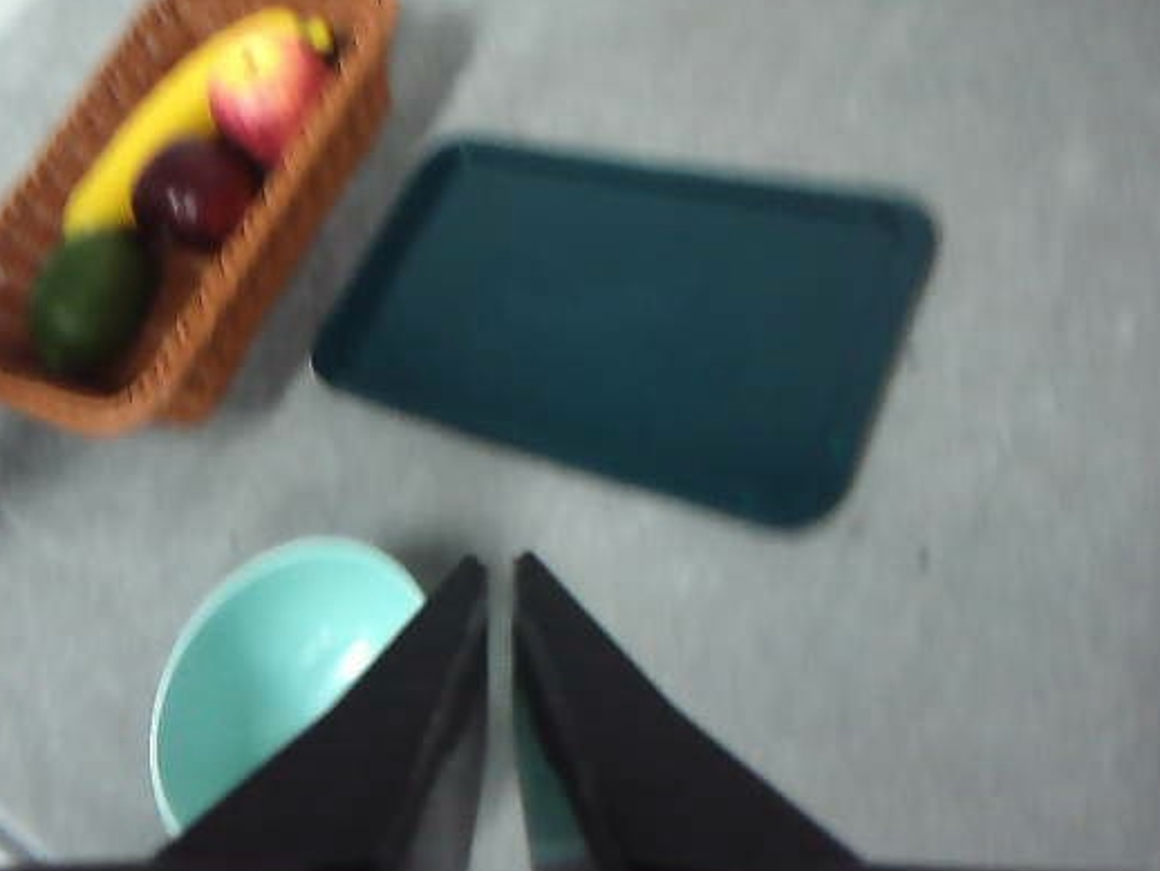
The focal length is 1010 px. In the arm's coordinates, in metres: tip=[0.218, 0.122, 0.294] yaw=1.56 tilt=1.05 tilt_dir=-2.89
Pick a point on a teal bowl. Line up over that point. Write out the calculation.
Teal bowl: pixel (285, 634)
Going straight down, the gripper lands: below the image
Gap right in the image ≈ -0.200 m
Gap up in the image ≈ 0.102 m
Image right, in the arm's axes = (cos(yaw), sin(yaw)) = (cos(1.56), sin(1.56)) = (0.011, 1.000)
Image up, in the arm's axes = (-sin(yaw), cos(yaw)) = (-1.000, 0.011)
Move = gap right * image right + gap up * image up = -0.200 * (0.011, 1.000) + 0.102 * (-1.000, 0.011) = (-0.104, -0.199) m
New position = tip + move = (0.218, 0.122) + (-0.104, -0.199) = (0.114, -0.077) m
Distance to move = sqrt((-0.104)^2 + (-0.199)^2) = 0.225 m
Lined up already (within 0.02 m)? 0.225 >= 0.02, so no
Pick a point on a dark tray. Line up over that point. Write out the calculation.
Dark tray: pixel (684, 332)
Going straight down, the gripper lands: below the image
Gap right in the image ≈ -0.019 m
Gap up in the image ≈ 0.218 m
Image right, in the arm's axes = (cos(yaw), sin(yaw)) = (cos(1.56), sin(1.56)) = (0.011, 1.000)
Image up, in the arm's axes = (-sin(yaw), cos(yaw)) = (-1.000, 0.011)
Move = gap right * image right + gap up * image up = -0.019 * (0.011, 1.000) + 0.218 * (-1.000, 0.011) = (-0.218, -0.017) m
New position = tip + move = (0.218, 0.122) + (-0.218, -0.017) = (0.000, 0.105) m
Distance to move = sqrt((-0.218)^2 + (-0.017)^2) = 0.219 m
Lined up already (within 0.02 m)? 0.219 >= 0.02, so no
